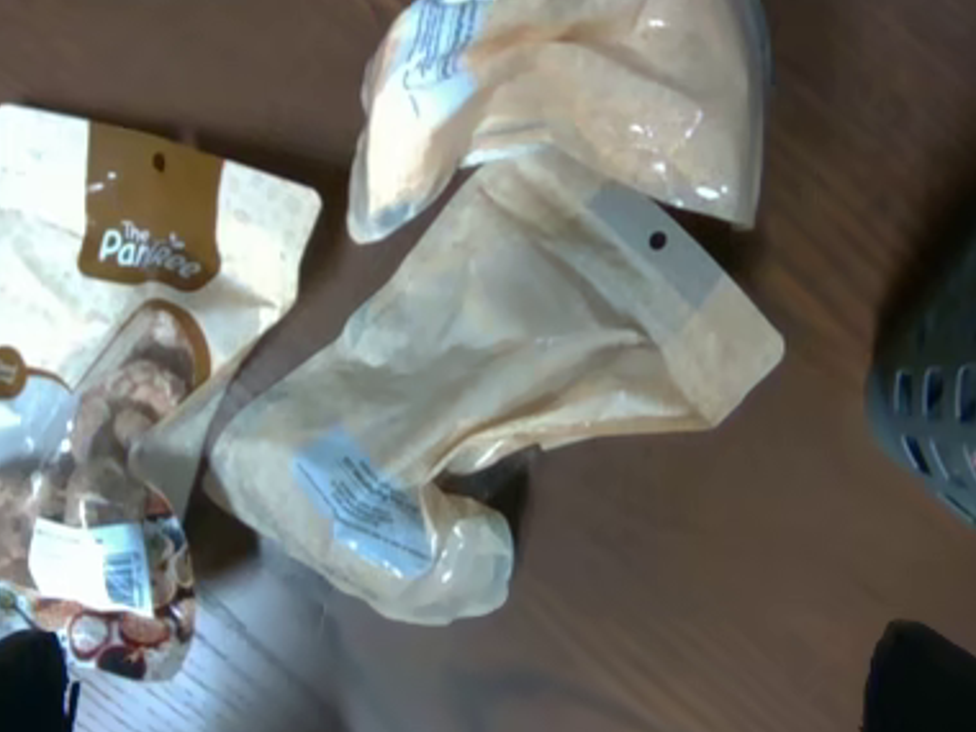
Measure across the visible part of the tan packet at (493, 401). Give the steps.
Physical size: about 20.3 cm
Edge pixels: (323, 571), (672, 223)
Apparent size = sqrt((672 - 323)^2 + (571 - 223)^2) = 493 px
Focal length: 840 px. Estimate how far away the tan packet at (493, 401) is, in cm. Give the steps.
Distance from the camera = focal length * physical size / apparent size = 840 * 20.3 / 493 = 34.6 cm
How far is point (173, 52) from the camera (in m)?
0.368
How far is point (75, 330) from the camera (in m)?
0.365
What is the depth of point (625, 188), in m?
0.354
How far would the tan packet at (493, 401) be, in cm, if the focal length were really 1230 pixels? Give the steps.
Distance from the camera = focal length * physical size / apparent size = 1230 * 20.3 / 493 = 50.6 cm
